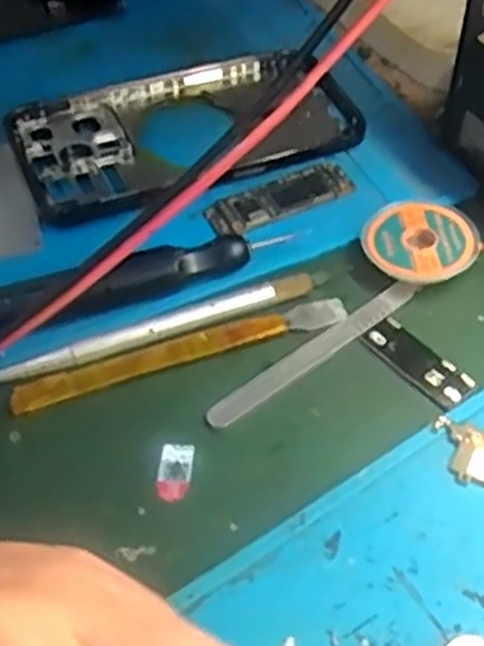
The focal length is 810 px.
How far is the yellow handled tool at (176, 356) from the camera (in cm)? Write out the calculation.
Edges: (8, 403), (342, 305)
Physical size parallel to the image plane ≈ 12.4 cm
Size in pixels = √((342 − 8)² + (403 − 305)²) = 348 px
Depth = focal length × physical size / size in pixels = 810 × 12.4 / 348 = 28.9 cm
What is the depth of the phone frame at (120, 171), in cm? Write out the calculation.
Edges: (19, 169), (339, 84)
Physical size parallel to the image plane ≈ 14.5 cm
Size in pixels = √((339 − 19)² + (169 − 84)²) = 331 px
Depth = focal length × physical size / size in pixels = 810 × 14.5 / 331 = 35.5 cm
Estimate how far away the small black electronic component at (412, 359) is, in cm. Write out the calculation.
Edges: (373, 327), (463, 399)
Physical size parallel to the image plane ≈ 4.2 cm
Size in pixels = √((463 − 373)² + (399 − 327)²) = 115 px
Depth = focal length × physical size / size in pixels = 810 × 4.2 / 115 = 29.6 cm
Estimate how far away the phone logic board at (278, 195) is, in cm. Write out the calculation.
Edges: (209, 225), (345, 174)
Physical size parallel to the image plane ≈ 6.1 cm
Size in pixels = √((345 − 209)² + (225 − 174)²) = 145 px
Depth = focal length × physical size / size in pixels = 810 × 6.1 / 145 = 34.1 cm
